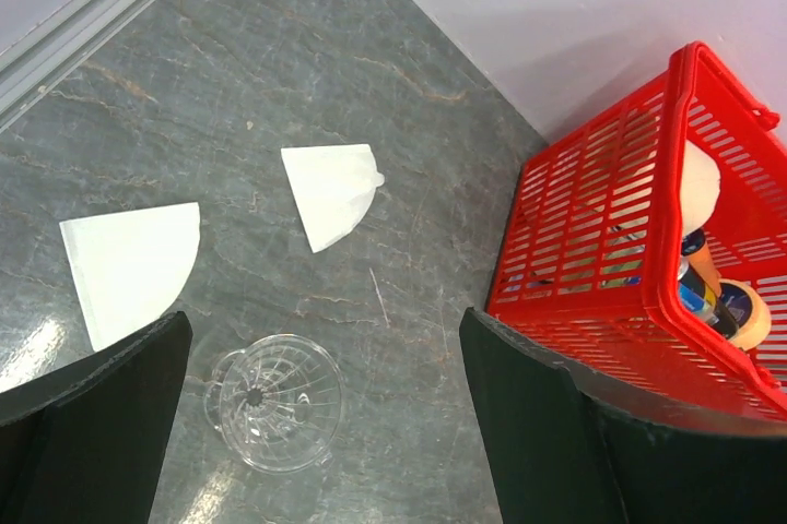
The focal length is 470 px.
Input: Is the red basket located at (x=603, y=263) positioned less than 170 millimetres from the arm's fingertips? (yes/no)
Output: no
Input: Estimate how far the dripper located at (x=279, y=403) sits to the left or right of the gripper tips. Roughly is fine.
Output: Best guess: 47 millimetres to the left.
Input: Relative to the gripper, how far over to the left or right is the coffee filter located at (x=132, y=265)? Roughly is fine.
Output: I'd say 171 millimetres to the left.
